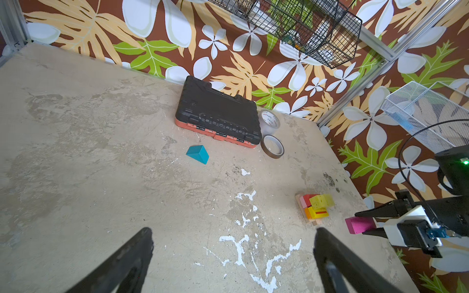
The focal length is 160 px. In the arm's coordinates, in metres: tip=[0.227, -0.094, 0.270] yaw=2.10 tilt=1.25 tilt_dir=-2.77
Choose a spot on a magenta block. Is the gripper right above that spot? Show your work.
Magenta block: pixel (359, 225)
Spot straight below the gripper: (162, 286)
Offset right in the image ≈ 0.359 m
Offset up in the image ≈ 0.093 m
Image right, in the arm's axes = (cos(yaw), sin(yaw)) = (cos(2.10), sin(2.10)) = (-0.505, 0.863)
Image up, in the arm's axes = (-sin(yaw), cos(yaw)) = (-0.863, -0.505)
Move = offset right × image right + offset up × image up = 0.359 × (-0.505, 0.863) + 0.093 × (-0.863, -0.505) = (-0.262, 0.263) m
New position = tip + move = (0.227, -0.094) + (-0.262, 0.263) = (-0.035, 0.169) m
Length of the move = √((-0.262)² + 0.263²) = 0.371 m
Lined up (within 0.02 m)? 0.371 ≥ 0.02, so no
